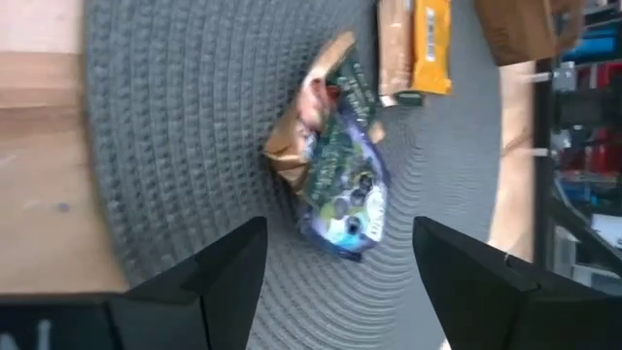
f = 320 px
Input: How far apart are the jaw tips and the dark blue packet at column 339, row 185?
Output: 1.5 inches
